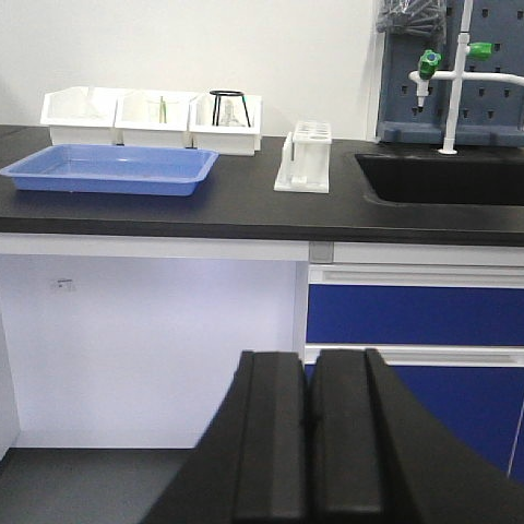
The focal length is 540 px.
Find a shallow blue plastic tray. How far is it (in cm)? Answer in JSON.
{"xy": [100, 161], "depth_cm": 110.4}
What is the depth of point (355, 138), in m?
1.508
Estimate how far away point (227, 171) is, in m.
1.083
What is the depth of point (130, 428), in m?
1.349
